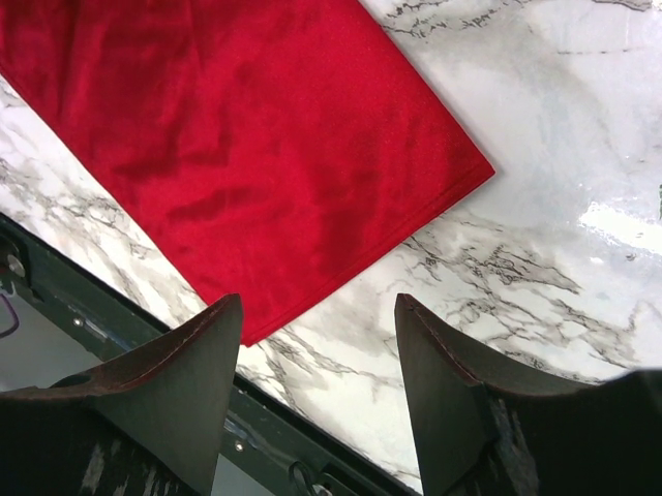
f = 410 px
The image puts the spot at pixel column 441, row 470 at a depth of 0.087 m.
The image puts the spot at pixel column 395, row 242 at a depth of 0.210 m.
The spot at pixel column 248, row 254 has a depth from the camera of 0.271 m.
Along the camera's viewing axis, the spot at pixel column 159, row 415 is 0.078 m out.
Between the spot at pixel column 570, row 178 and the spot at pixel column 400, row 327, the one closer to the camera is the spot at pixel column 400, row 327.
From the viewpoint of this photo, the spot at pixel column 63, row 71 is 0.285 m away.
The distance of the spot at pixel column 570, row 178 from the spot at pixel column 248, row 254 is about 0.190 m.
